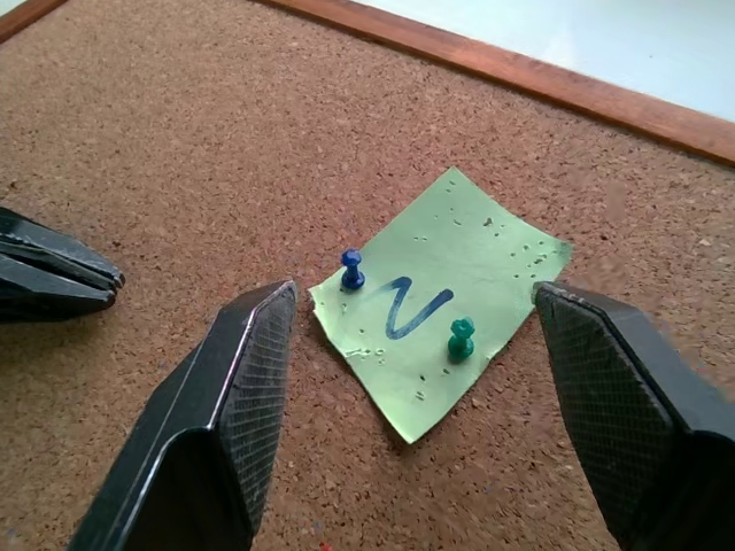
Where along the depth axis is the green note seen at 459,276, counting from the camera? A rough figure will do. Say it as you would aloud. Fourteen centimetres
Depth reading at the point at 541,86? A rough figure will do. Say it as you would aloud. Seventeen centimetres
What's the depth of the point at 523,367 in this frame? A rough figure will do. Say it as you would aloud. Twelve centimetres
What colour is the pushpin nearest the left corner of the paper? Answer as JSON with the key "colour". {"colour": "blue"}
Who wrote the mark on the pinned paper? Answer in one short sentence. The photo can't tell us who wrote it.
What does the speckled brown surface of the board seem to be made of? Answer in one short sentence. It seems to be made of cork.
